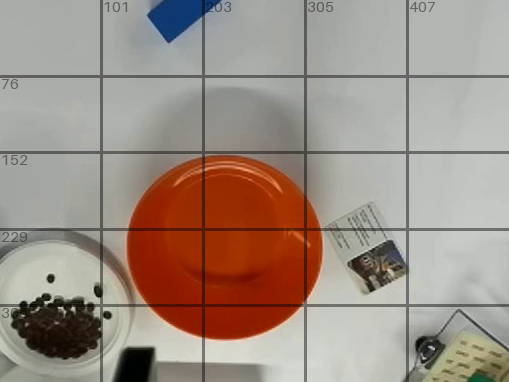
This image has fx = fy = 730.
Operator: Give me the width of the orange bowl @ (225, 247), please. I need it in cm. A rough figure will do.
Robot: 18
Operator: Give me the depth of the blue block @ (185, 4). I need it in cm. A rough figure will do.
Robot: 59
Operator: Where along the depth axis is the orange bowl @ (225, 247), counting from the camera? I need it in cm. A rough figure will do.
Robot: 70
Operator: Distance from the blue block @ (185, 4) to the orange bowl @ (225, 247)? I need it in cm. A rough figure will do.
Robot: 22
